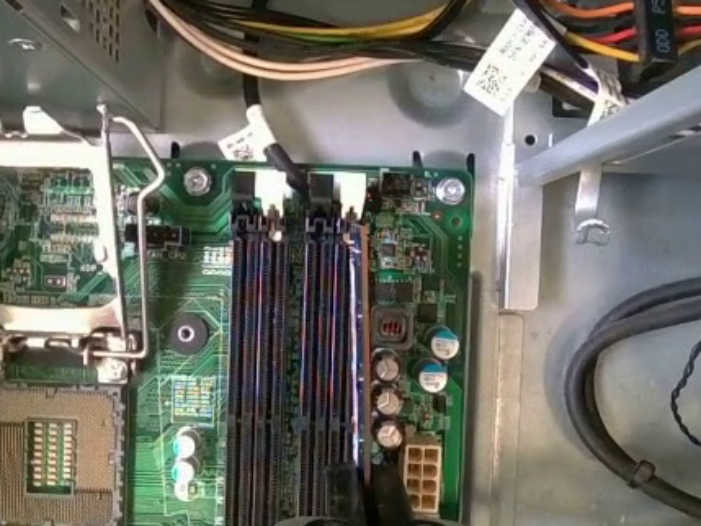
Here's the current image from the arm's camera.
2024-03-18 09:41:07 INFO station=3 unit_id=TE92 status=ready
Camera distance of the spot at [417, 461] (cm)?
17.5
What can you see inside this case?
A circuit board, memory slots, a processor socket, cables, screws and metal brackets
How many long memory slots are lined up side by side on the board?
Four
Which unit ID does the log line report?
TE92
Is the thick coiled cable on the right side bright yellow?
No, the thick cable on the right is black.
